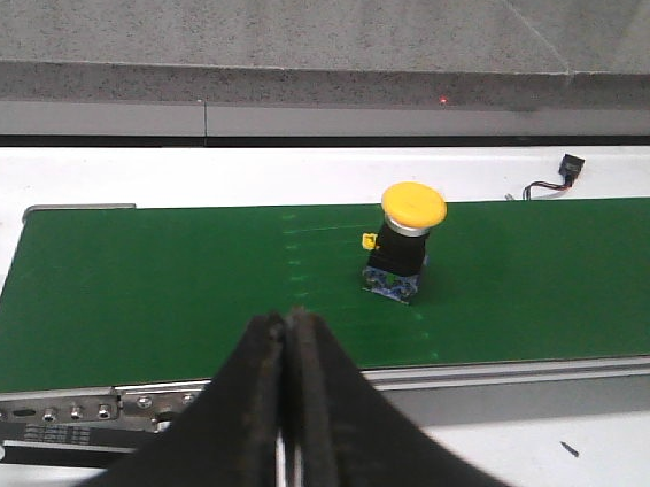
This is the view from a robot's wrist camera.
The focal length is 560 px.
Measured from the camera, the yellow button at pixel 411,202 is 0.340 m away.
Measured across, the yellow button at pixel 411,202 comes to 0.039 m.
